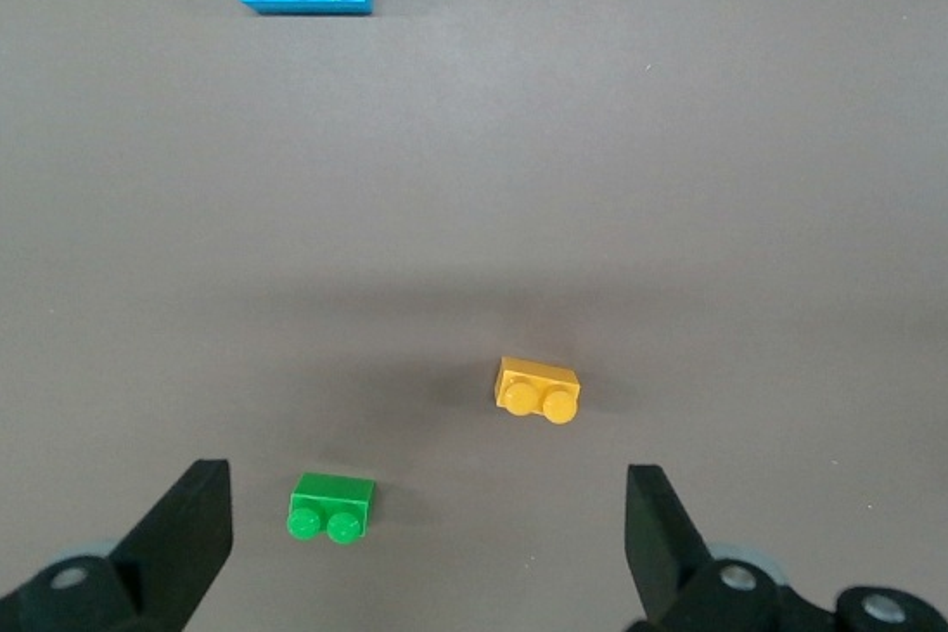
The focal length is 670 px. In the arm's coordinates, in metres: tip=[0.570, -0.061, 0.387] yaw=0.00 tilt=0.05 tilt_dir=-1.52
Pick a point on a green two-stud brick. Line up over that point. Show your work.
Green two-stud brick: at (333, 509)
Where the gripper would land: (460, 234)
Offset right in the image ~ -0.107 m
Offset up in the image ~ -0.212 m
Image right, in the arm's axes = (cos(yaw), sin(yaw)) = (cos(0.00), sin(0.00)) = (1.000, 0.000)
Image up, in the arm's axes = (-sin(yaw), cos(yaw)) = (0.000, 1.000)
Move = offset right * image right + offset up * image up = -0.107 * (1.000, 0.000) + (-0.212) * (0.000, 1.000) = (-0.107, -0.212) m
New position = tip + move = (0.570, -0.061) + (-0.107, -0.212) = (0.463, -0.273) m
Distance to move = sqrt((-0.107)**2 + (-0.212)**2) = 0.237 m
Already lined up (within 0.02 m)? 0.237 >= 0.02, so no
